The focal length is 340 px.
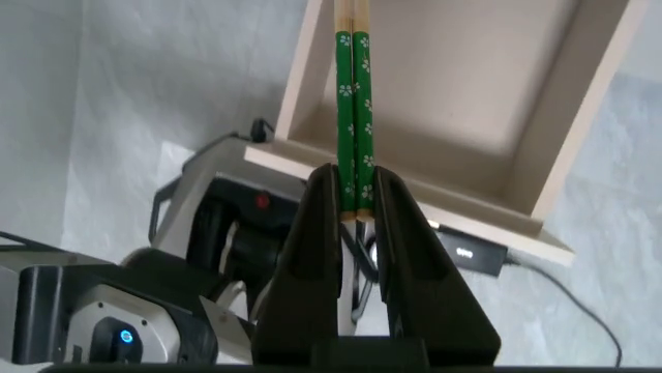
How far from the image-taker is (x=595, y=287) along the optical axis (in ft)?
2.74

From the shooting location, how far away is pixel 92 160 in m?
1.18

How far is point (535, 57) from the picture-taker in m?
0.49

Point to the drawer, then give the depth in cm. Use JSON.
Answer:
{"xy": [467, 93], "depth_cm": 52.9}

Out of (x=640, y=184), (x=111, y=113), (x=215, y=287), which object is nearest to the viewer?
(x=215, y=287)

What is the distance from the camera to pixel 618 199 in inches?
31.66

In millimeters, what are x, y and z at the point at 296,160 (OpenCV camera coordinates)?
(-39, -34, 414)

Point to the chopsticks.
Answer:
(348, 93)

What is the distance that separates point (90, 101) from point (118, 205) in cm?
36.4

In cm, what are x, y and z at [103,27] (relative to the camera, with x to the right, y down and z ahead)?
(-68.6, -49.1, 102.8)

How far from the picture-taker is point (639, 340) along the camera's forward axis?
0.83m

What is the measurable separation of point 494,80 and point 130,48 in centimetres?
102.8

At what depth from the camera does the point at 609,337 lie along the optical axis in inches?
33.04

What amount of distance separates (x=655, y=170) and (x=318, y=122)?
0.81 meters

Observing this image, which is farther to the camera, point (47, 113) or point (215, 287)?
point (47, 113)

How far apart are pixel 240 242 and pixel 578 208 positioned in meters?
0.84

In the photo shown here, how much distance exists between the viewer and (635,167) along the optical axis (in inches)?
31.23

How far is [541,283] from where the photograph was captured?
0.86 metres
